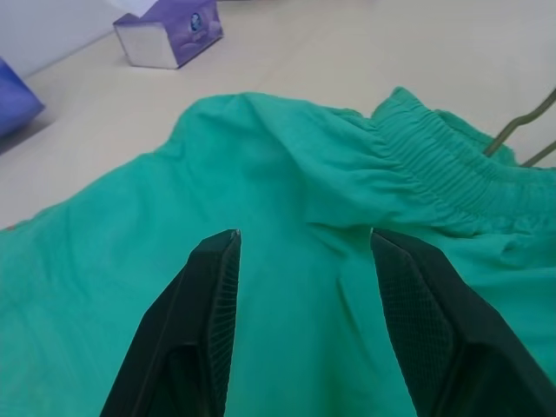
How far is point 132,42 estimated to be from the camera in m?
0.441

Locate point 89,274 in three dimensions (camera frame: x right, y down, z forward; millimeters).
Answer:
(-107, 37, 193)

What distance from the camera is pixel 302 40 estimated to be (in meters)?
0.446

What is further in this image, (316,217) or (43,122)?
(43,122)

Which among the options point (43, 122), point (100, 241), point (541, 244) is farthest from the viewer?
point (43, 122)

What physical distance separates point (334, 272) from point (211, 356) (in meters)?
0.114

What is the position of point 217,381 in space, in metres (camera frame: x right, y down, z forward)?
(-0.012, 0.034, 0.068)

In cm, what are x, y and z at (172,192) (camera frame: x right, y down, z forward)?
(-6.9, -1.2, 22.4)

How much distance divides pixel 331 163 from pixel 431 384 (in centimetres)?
12.2

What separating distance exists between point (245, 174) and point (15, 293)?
147 mm

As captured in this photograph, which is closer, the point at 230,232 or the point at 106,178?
the point at 230,232

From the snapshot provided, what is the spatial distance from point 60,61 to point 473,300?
0.624 metres

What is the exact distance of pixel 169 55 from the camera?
43.0 cm

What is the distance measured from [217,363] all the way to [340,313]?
0.100 metres

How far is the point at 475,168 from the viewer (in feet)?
0.522

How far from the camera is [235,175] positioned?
21.8cm

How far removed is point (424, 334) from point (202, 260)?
0.162 ft

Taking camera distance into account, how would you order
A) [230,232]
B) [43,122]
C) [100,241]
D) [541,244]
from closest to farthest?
1. [230,232]
2. [541,244]
3. [100,241]
4. [43,122]

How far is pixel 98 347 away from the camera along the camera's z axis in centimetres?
16.6

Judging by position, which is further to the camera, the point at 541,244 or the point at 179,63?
the point at 179,63

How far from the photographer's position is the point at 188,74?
1.349 ft

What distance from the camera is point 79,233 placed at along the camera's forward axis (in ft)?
0.687

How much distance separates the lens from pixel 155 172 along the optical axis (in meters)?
0.233
